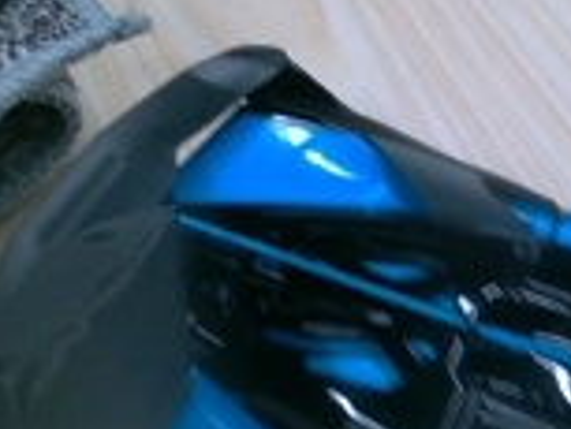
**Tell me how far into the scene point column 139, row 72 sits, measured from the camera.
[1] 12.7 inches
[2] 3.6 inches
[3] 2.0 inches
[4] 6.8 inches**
[4] 6.8 inches

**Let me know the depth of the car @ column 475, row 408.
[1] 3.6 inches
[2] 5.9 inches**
[1] 3.6 inches

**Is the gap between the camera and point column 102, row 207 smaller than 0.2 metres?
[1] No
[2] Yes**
[2] Yes

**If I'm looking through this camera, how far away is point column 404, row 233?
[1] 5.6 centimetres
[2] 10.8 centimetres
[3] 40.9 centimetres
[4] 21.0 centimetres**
[2] 10.8 centimetres

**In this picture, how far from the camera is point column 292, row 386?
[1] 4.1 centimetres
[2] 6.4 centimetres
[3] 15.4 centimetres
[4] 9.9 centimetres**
[4] 9.9 centimetres

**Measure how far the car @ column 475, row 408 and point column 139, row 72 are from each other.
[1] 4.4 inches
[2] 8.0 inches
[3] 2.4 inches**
[1] 4.4 inches

